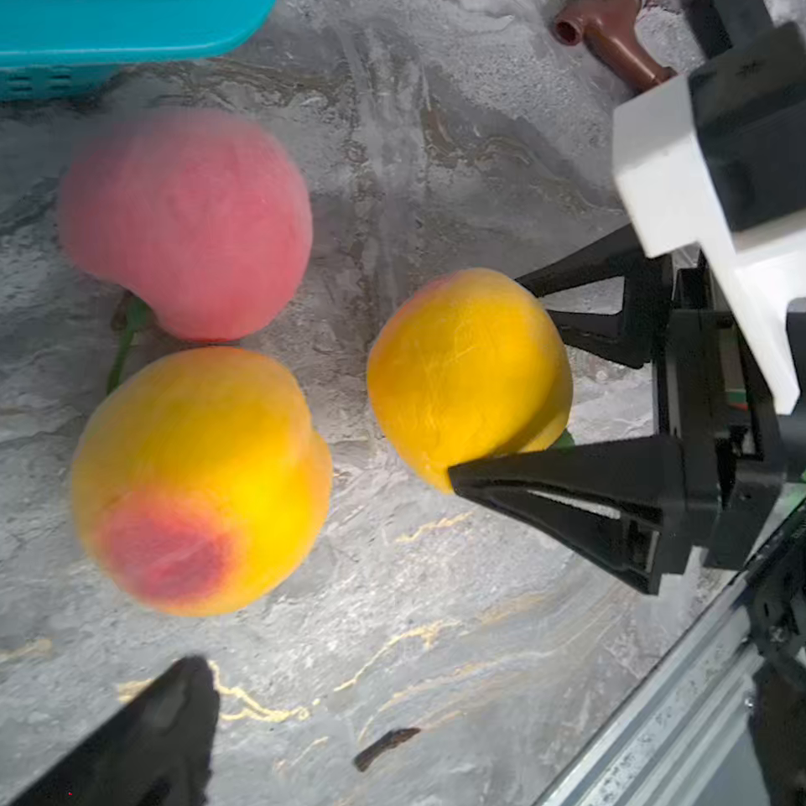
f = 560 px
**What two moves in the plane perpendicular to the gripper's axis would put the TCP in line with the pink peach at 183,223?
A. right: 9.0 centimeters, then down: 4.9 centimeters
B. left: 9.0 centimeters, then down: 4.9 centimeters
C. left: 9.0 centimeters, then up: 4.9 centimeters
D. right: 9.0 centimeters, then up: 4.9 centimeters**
C

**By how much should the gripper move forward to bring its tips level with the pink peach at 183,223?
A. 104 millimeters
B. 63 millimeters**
A

